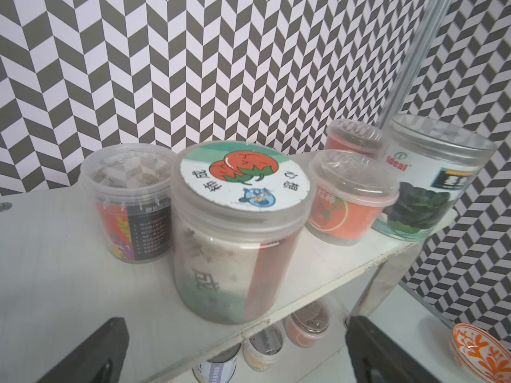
The picture puts the can @ x=216, y=370 at a depth of 33 centimeters.
The picture puts the white-lidded jar @ x=241, y=190 at a depth of 12 centimeters.
Relative to the gripper, the can @ x=216, y=370 is on the left.
